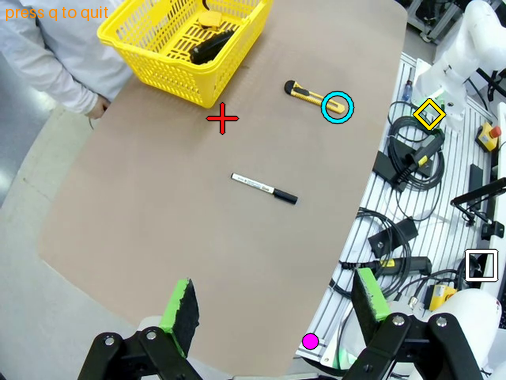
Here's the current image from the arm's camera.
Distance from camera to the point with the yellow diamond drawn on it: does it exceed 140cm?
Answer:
No
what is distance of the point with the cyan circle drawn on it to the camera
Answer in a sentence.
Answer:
The range from the camera to the point with the cyan circle drawn on it is 61.2cm.
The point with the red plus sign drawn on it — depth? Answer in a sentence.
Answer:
The point with the red plus sign drawn on it has a depth from the camera of 59.2cm.
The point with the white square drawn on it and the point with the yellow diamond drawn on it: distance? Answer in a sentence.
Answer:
The segment joining the point with the white square drawn on it and the point with the yellow diamond drawn on it has a length of 52.5cm.
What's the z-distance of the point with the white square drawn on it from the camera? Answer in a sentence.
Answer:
The point with the white square drawn on it sits 67.9cm from the camera.
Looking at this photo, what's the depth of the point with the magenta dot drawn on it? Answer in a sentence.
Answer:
The distance from the camera to the point with the magenta dot drawn on it is 63.2cm.
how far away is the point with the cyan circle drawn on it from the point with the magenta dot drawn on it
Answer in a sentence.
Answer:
A straight line from the point with the magenta dot drawn on it to the point with the cyan circle drawn on it would be 56.0cm long.
